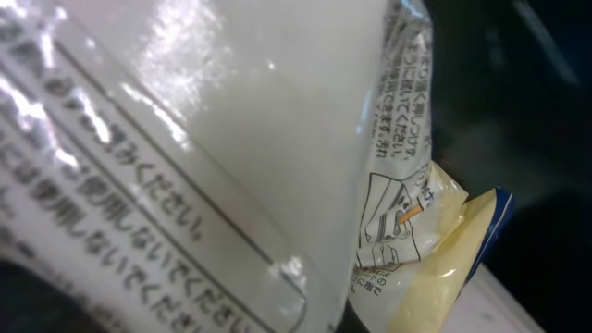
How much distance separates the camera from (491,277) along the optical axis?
62.7 centimetres

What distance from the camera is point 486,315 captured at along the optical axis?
651 mm
